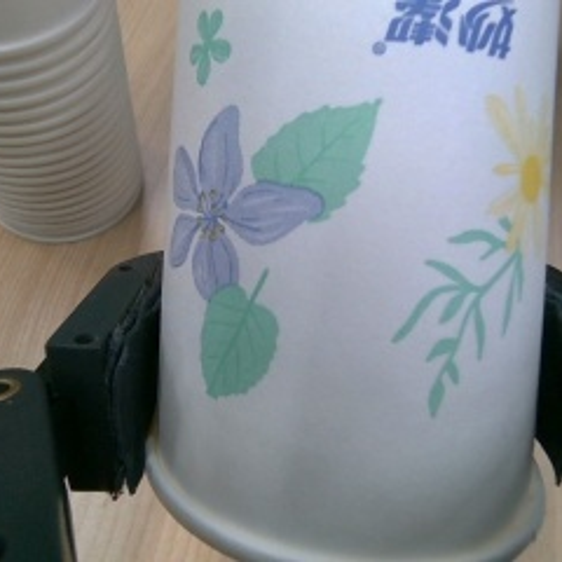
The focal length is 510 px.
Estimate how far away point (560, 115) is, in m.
0.301
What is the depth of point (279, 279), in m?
0.064
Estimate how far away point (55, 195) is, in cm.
19.6
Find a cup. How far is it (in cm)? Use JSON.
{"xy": [343, 291], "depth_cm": 6.2}
